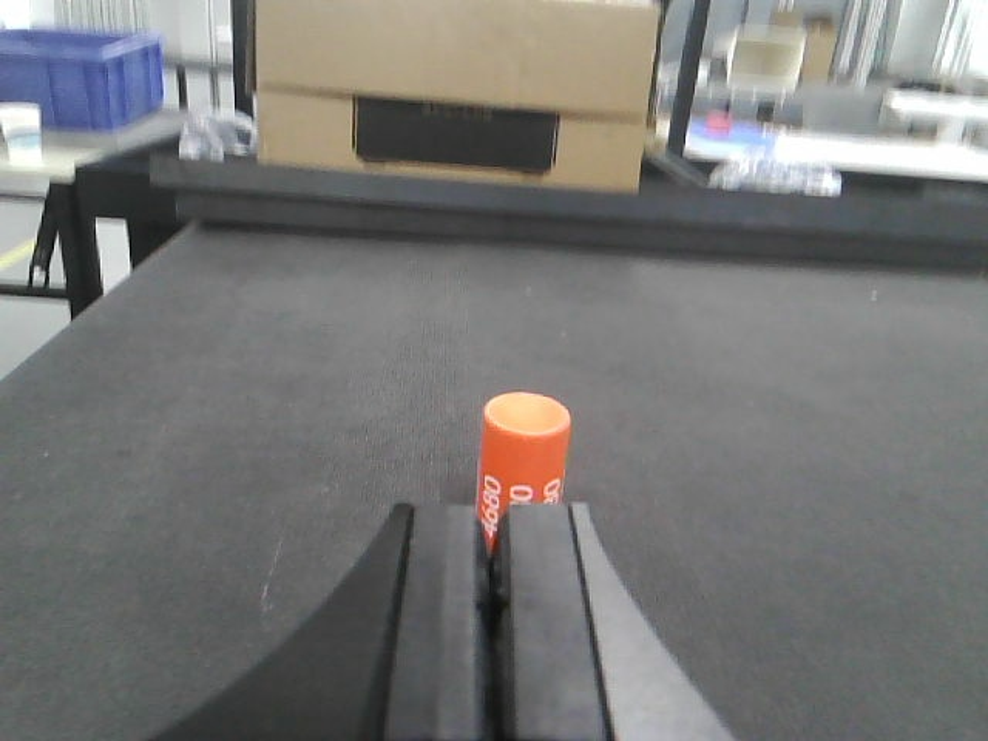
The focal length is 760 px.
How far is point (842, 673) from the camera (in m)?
0.343
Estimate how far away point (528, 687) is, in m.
0.076
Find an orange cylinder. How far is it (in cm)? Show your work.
Pixel: (527, 425)
Opposite edges: (480, 468), (564, 476)
Size in pixels = √((564 - 480)² + (476 - 468)²) = 84 px
True size ≈ 4.2 cm
Depth = focal length × true size / size in pixels = 760 × 4.2 / 84 = 38.0 cm
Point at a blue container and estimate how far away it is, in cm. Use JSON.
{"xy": [90, 81], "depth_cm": 135.3}
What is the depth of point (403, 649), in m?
0.081
